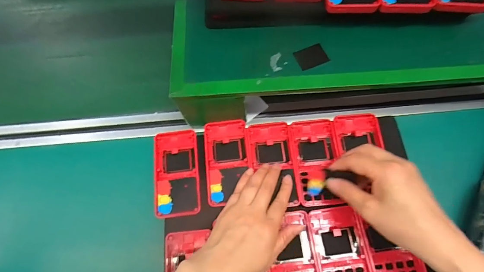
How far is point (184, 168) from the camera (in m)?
0.399
